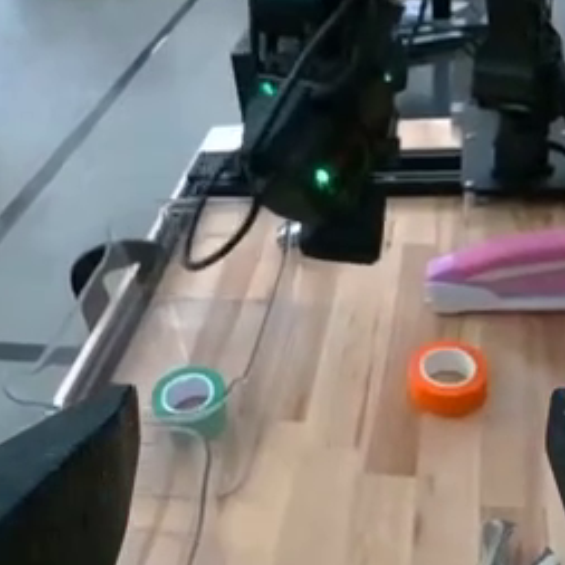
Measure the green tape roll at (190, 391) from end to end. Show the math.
True span ≈ 6.0 cm
Edge pixels: (152, 403), (224, 403)
Span in pixels = 224 - 152 = 72 px
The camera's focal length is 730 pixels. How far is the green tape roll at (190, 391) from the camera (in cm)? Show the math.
Distance from the camera = focal length × true span / span in pixels = 730 × 6.0 / 72 = 60.8 cm
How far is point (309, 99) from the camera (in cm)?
43.3
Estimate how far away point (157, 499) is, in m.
0.538
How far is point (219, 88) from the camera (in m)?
3.369
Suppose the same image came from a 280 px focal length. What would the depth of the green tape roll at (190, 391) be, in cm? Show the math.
Distance from the camera = focal length × true span / span in pixels = 280 × 6.0 / 72 = 23.3 cm
